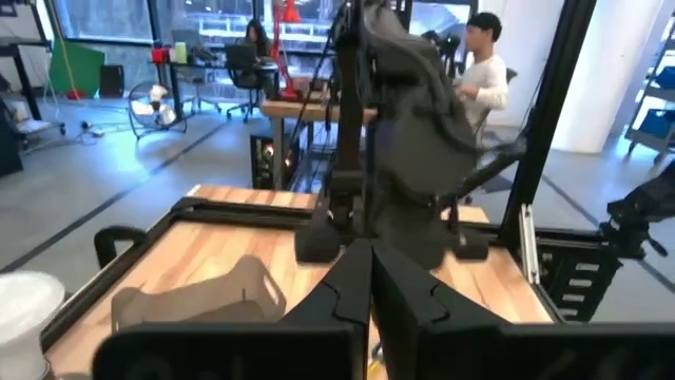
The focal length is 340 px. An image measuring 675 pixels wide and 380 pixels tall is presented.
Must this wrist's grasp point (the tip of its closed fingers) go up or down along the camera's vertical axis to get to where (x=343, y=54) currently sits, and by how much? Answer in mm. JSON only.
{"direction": "up", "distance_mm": 237}

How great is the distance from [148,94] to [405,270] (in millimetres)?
4815

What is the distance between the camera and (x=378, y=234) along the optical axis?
1.011ft

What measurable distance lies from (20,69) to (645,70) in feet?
22.630

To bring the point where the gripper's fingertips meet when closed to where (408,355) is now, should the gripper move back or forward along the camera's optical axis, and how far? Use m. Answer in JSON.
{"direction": "back", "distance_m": 0.042}

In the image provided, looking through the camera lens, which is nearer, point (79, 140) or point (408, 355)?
point (408, 355)

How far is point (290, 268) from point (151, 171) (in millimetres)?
2970

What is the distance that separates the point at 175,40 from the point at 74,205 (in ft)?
8.976

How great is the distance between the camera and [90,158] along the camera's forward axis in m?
3.289

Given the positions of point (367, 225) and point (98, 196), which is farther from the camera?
point (98, 196)

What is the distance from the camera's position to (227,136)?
13.579ft

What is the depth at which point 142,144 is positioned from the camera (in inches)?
147.03

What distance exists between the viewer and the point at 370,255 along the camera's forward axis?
0.091 m

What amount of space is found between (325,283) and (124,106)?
18.374ft

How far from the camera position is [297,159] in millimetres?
2857

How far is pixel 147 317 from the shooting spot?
476 millimetres

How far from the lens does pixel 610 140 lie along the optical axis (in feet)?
14.262

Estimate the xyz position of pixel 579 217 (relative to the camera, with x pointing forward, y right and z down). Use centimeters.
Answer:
(275.8, 195.4, 20.0)

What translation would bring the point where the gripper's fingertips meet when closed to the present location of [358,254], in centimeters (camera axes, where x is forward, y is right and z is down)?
(-1.8, -0.5, -0.3)

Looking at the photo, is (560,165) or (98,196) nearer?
(98,196)

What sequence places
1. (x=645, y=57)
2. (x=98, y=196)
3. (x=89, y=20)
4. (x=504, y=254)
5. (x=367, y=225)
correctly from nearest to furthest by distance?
1. (x=367, y=225)
2. (x=504, y=254)
3. (x=98, y=196)
4. (x=645, y=57)
5. (x=89, y=20)

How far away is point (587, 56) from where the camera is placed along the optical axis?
12.754ft

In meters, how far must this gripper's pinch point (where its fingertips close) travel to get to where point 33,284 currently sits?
0.374

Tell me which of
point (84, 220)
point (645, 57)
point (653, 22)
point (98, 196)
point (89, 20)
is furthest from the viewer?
point (89, 20)

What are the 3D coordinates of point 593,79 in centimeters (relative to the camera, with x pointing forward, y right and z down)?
(390.4, 292.9, -131.3)

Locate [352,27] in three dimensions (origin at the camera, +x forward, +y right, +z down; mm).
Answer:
(458, 18, -222)

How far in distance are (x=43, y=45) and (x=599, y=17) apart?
590.2 centimetres
